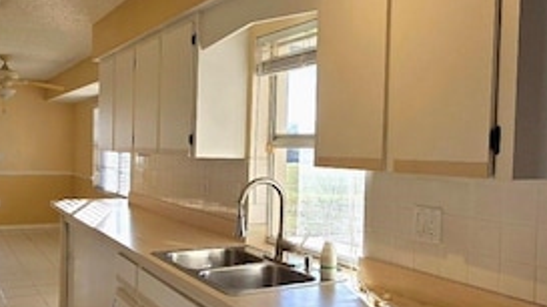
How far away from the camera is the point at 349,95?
1694 mm

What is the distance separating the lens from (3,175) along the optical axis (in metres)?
8.31

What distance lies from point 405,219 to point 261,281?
0.76 meters

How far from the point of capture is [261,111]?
9.46 feet

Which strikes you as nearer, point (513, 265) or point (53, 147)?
point (513, 265)

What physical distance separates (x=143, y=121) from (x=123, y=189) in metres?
2.41

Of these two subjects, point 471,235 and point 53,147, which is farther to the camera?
point 53,147

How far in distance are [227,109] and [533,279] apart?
1795mm

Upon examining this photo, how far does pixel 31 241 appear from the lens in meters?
7.30

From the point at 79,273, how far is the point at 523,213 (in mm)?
3074

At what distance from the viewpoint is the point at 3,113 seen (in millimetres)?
8358

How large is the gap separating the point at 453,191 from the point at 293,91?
4.04 ft

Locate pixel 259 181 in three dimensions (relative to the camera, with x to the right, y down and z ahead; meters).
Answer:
(-0.07, 0.12, 2.29)

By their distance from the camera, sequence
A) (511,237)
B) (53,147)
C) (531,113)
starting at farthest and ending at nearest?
(53,147) > (511,237) > (531,113)

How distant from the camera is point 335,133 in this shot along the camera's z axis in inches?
68.9

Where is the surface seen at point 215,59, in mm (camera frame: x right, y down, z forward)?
(-319, -506, 2857)

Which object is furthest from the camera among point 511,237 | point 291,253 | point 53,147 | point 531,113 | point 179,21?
point 53,147

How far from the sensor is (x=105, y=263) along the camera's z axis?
119 inches

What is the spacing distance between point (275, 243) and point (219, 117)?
2.54 feet

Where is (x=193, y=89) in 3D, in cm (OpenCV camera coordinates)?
(-44, -34, 286)

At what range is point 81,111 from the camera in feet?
28.4

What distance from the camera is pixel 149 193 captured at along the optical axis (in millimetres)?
4137
